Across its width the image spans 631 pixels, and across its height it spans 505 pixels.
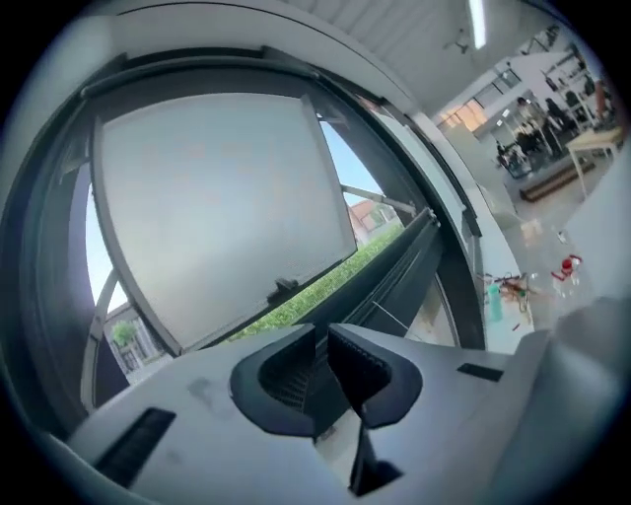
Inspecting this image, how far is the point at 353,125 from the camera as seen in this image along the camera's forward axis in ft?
1.427

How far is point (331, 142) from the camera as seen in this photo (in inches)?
21.24

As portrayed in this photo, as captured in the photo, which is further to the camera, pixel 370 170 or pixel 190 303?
pixel 370 170

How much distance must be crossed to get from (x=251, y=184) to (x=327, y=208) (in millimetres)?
307

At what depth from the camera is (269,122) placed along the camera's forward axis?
429mm

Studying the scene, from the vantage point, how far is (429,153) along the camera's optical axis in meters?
1.361

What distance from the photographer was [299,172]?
0.516m

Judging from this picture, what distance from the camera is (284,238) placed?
492mm

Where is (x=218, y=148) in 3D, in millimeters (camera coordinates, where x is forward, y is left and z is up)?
(343, 300, 307)

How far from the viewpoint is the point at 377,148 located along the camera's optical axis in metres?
0.422

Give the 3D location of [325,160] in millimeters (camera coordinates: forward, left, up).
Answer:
(571, -28, 384)

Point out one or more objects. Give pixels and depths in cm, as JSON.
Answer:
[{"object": "open casement pane", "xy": [217, 207], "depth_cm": 36.1}]

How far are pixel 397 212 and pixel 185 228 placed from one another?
65.6 centimetres

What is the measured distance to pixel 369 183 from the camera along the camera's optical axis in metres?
0.525

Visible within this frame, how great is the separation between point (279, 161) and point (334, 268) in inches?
18.46

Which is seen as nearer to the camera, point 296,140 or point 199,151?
point 199,151

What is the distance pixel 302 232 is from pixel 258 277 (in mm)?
217

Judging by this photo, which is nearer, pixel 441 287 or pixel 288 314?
pixel 441 287
